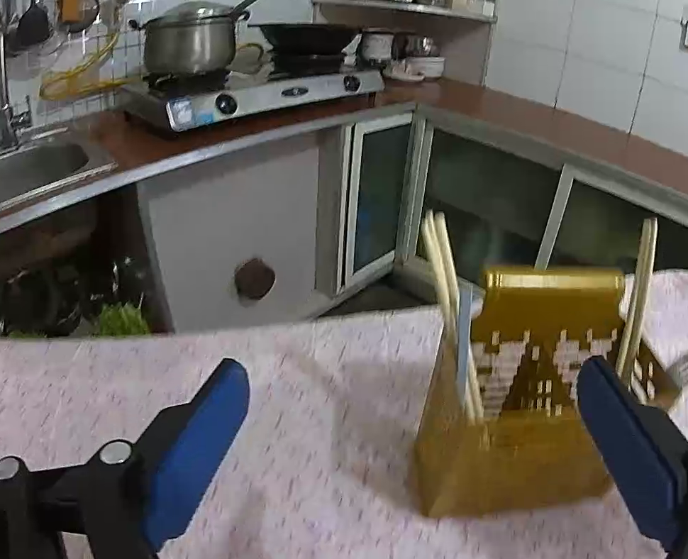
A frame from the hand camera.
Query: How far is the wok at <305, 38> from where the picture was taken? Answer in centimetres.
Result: 114.3 centimeters
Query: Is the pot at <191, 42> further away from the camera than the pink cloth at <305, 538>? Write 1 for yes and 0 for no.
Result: 1
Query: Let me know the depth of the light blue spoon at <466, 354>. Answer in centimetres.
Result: 24.9 centimeters
